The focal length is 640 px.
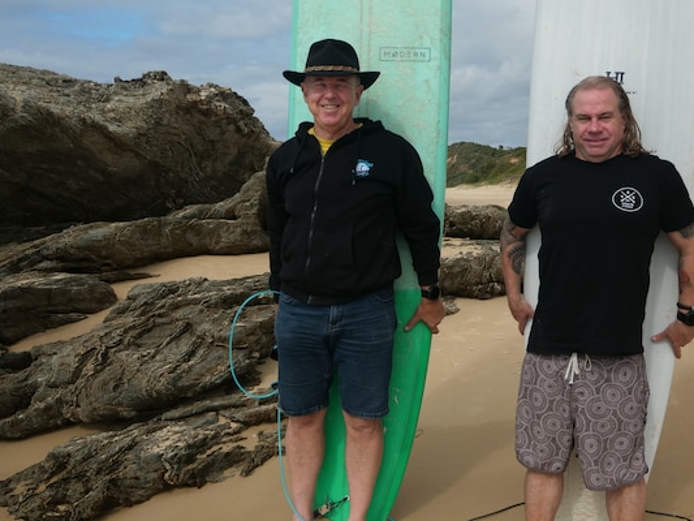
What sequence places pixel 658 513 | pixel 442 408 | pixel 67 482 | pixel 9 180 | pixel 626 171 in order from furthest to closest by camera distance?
1. pixel 9 180
2. pixel 442 408
3. pixel 67 482
4. pixel 658 513
5. pixel 626 171

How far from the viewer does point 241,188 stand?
24.3ft

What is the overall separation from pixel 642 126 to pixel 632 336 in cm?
99

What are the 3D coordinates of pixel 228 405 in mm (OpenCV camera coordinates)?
(-704, 874, 3894)

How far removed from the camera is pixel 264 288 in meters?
4.77

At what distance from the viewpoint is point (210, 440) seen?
3.49m

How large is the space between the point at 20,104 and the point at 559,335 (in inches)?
225

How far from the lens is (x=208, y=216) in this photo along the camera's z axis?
6.76 meters

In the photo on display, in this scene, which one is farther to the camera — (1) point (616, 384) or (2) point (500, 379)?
(2) point (500, 379)

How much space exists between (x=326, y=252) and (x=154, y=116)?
5115 mm

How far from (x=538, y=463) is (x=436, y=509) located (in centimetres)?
90

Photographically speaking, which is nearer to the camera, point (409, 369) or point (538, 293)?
point (538, 293)

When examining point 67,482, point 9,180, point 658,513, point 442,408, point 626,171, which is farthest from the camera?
point 9,180

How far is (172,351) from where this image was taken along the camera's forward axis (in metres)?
4.15

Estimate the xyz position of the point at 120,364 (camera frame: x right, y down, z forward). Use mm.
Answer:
(-1369, 636, 4032)

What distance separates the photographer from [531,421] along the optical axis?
2.28 meters

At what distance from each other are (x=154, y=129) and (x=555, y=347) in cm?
574

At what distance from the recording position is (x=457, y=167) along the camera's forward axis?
48.8 metres

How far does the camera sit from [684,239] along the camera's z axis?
2194 millimetres

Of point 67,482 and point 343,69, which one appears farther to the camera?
point 67,482

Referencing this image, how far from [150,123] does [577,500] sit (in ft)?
19.1

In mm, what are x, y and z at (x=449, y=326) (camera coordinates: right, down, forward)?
(899, 573, 5512)

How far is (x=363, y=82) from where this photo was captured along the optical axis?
2664mm
